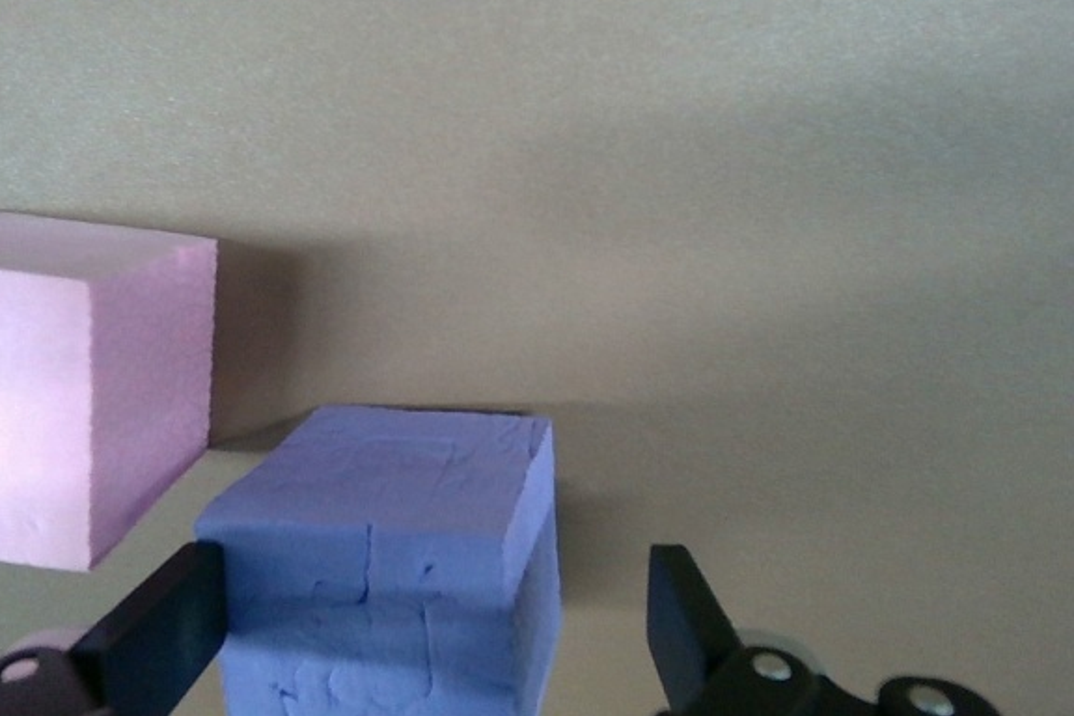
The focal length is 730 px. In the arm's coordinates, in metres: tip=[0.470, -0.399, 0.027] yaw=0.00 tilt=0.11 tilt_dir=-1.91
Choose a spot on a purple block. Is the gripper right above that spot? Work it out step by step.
Purple block: pixel (385, 580)
Going straight down, the gripper lands at: (437, 581)
Offset right in the image ≈ -0.007 m
Offset up in the image ≈ 0.014 m
Image right, in the arm's axes = (cos(yaw), sin(yaw)) = (cos(0.00), sin(0.00)) = (1.000, 0.000)
Image up, in the arm's axes = (-sin(yaw), cos(yaw)) = (0.000, 1.000)
Move = offset right * image right + offset up * image up = -0.007 * (1.000, 0.000) + 0.014 * (0.000, 1.000) = (-0.007, 0.014) m
New position = tip + move = (0.470, -0.399) + (-0.007, 0.014) = (0.463, -0.385) m
Length of the move = sqrt((-0.007)^2 + 0.014^2) = 0.016 m
Lined up (within 0.02 m)? 0.016 < 0.02, so yes
